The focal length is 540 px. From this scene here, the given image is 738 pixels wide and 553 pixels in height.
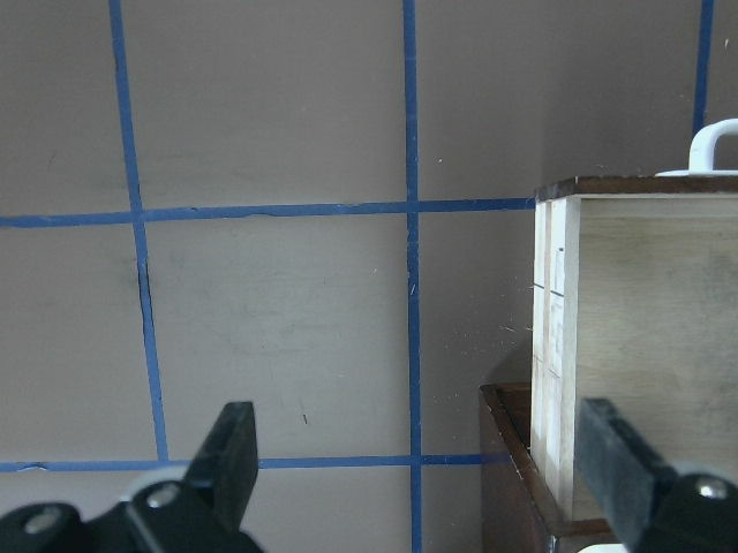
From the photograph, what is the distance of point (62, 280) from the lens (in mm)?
474

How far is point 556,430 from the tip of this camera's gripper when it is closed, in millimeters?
196

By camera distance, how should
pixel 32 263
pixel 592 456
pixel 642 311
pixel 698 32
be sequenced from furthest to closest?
pixel 32 263 > pixel 698 32 > pixel 642 311 > pixel 592 456

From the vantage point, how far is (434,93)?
44.3cm

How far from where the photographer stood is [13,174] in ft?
1.505

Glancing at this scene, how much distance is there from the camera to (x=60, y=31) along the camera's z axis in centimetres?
43.8

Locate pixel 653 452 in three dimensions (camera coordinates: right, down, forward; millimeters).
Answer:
(58, 37, 113)

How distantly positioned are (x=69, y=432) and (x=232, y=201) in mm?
268

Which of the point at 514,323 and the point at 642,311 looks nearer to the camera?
the point at 642,311

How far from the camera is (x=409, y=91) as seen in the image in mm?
443

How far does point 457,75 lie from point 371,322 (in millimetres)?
219

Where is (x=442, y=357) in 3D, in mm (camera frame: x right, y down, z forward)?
(57, 74, 481)

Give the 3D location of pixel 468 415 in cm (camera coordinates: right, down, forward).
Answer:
(8.3, 12.7, 49.0)

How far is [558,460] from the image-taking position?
0.320 meters

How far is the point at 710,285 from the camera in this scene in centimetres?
34.8

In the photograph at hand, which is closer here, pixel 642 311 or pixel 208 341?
pixel 642 311

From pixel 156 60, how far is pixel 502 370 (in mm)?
395

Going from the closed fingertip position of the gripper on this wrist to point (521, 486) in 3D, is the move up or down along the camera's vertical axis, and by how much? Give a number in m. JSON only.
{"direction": "down", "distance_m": 0.095}

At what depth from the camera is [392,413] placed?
49.1 centimetres

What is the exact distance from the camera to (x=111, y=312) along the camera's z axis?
479 mm

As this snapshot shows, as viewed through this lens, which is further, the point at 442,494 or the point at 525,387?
the point at 442,494

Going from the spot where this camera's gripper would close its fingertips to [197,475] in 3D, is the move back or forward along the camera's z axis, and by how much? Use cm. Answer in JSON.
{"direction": "back", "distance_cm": 5.0}

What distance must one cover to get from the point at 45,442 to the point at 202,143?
1.041 ft

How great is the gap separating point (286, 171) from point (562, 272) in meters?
0.251

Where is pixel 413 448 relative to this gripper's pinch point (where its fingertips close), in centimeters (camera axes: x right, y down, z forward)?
(2.1, 12.1, 33.8)

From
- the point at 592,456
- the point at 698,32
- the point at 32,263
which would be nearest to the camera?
the point at 592,456

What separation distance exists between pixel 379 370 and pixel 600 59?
320 millimetres
